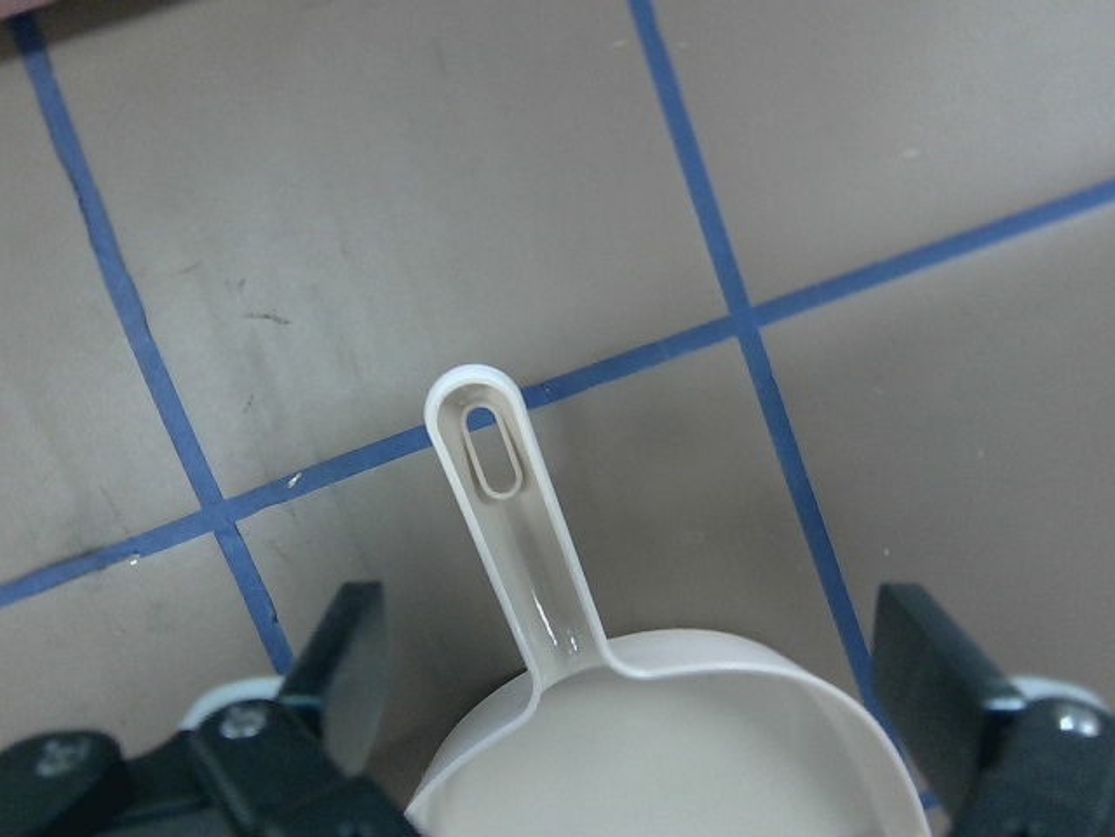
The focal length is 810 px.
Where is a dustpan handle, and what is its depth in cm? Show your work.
Location: (516, 522)
Edges: (456, 368), (577, 671)
Apparent span = sqrt((577 - 456)^2 + (671 - 368)^2) = 326 px
Physical span: about 14.3 cm
Depth = focal length * physical span / apparent span = 810 * 14.3 / 326 = 35.5 cm
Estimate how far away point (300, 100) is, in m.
0.344
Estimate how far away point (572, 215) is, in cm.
35.1
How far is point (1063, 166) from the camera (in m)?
0.363
